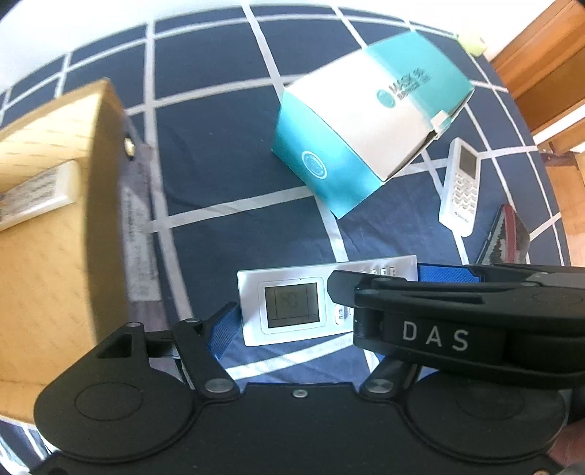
the display at (289, 304) width: 1 in
depth to the display at (289, 304): 6 in
the cardboard box at (358, 117) depth: 7 in
